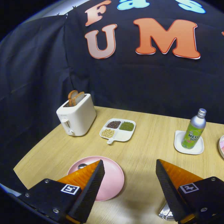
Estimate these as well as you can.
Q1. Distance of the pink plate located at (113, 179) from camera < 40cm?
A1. Yes

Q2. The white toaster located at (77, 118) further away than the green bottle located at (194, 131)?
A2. Yes

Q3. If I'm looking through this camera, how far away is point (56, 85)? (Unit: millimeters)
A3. Roughly 872mm from the viewpoint.

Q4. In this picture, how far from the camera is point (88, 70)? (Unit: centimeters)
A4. About 82.9cm.

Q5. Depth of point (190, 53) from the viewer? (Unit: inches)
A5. About 14.3in from the camera.

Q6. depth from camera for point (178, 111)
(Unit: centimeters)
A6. Looks like 59.4cm.

